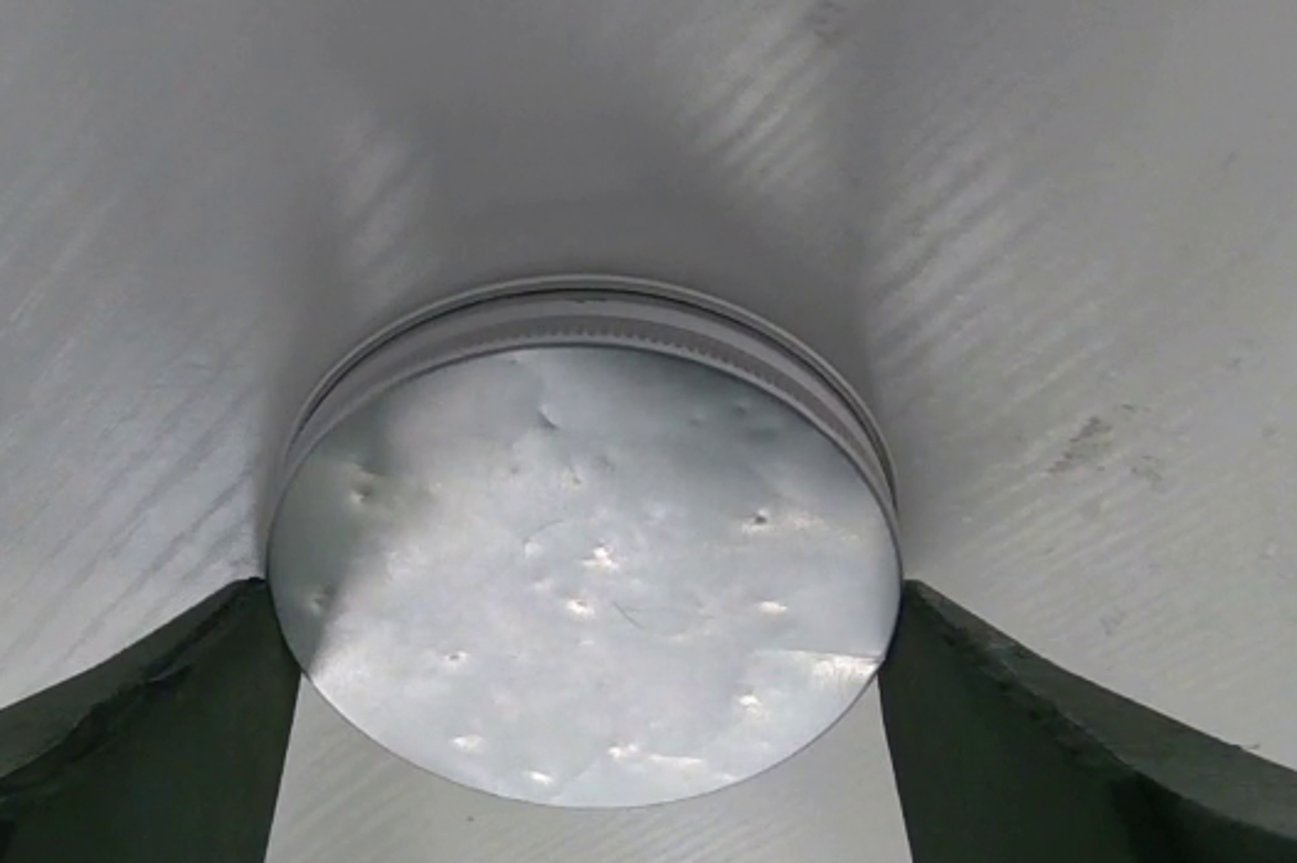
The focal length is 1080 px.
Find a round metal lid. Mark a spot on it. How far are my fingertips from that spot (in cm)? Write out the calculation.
Where the fingertips would meet: at (591, 606), depth ≈ 14.9 cm
Round metal lid: at (583, 538), depth ≈ 12.8 cm
Forward = object depth - fingertip depth = 12.8 - 14.9 = -2.1 cm
Right of the fingertips ≈ -0.1 cm
Down from the fingertips ≈ -1.1 cm
Total distance = √(forward² + right² + down²) = √((-2.1)² + (-0.1)² + (-1.1)²) = 2.4 cm
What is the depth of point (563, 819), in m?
0.193
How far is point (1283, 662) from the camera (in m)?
0.172
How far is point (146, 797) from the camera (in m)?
0.096
